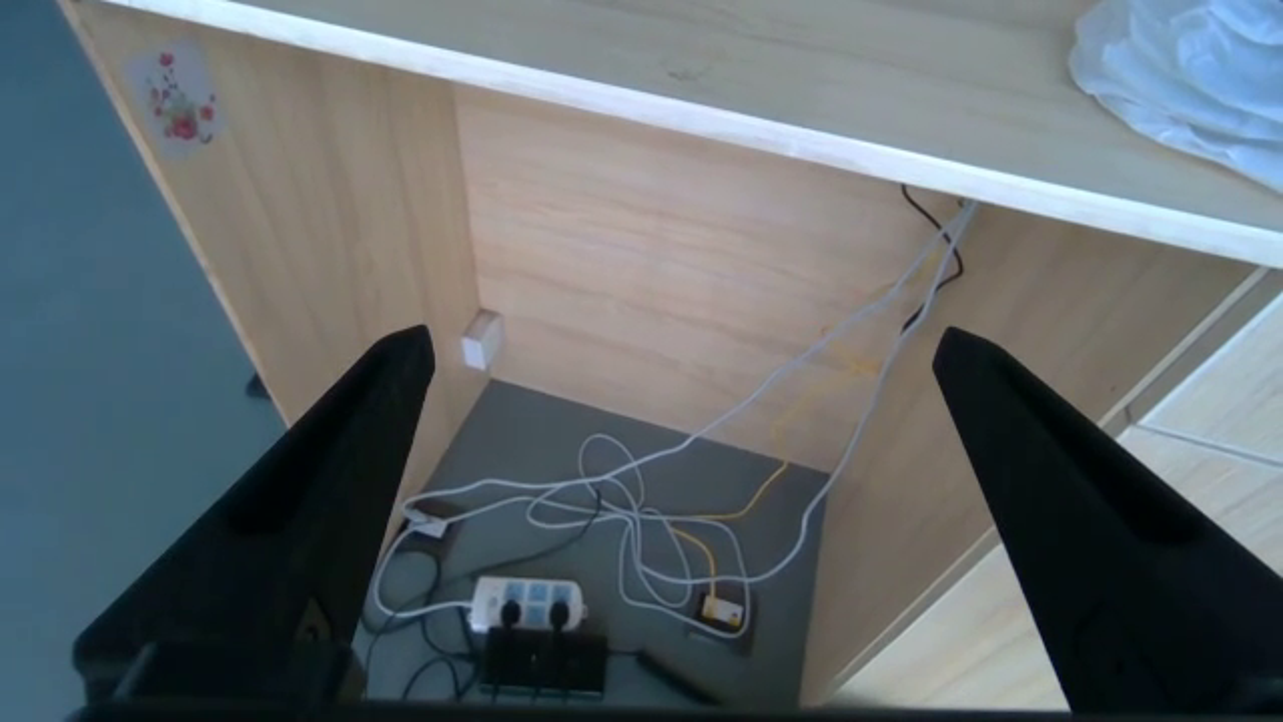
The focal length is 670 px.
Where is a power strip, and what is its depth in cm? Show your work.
Location: (530, 602)
Edges: (472, 604), (584, 604)
Size in pixels = 584 - 472 = 112 px
Real size ≈ 17.5 cm
Distance = focal length · real size / size in pixels = 670 · 17.5 / 112 = 104.7 cm
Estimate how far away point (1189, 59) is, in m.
0.349
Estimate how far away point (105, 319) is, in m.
1.334
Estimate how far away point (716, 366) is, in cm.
113.3
